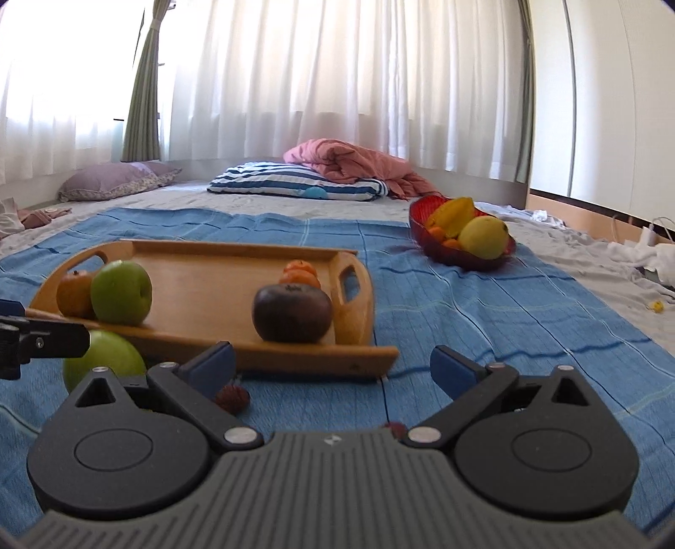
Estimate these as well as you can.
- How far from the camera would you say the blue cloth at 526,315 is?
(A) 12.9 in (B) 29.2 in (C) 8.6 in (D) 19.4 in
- A
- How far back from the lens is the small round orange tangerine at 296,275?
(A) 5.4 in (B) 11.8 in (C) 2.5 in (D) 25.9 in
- B
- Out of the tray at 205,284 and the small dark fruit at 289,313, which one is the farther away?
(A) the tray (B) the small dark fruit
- A
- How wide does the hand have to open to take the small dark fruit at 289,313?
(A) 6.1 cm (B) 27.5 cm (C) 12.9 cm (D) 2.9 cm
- A
